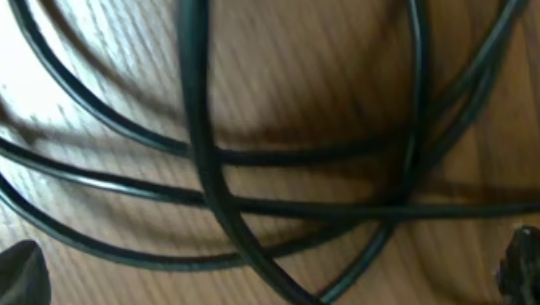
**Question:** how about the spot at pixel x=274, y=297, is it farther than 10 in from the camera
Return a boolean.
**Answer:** False

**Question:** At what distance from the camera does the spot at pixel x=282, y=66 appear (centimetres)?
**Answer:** Roughly 14.6 cm.

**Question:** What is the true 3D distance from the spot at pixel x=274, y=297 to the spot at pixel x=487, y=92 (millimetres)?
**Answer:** About 89 mm.

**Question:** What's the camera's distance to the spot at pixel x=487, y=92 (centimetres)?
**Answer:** The spot at pixel x=487, y=92 sits about 14.6 cm away.

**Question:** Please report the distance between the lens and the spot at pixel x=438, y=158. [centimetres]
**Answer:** Estimated at 15.2 cm.

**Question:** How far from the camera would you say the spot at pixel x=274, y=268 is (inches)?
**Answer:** 5.7 in from the camera.

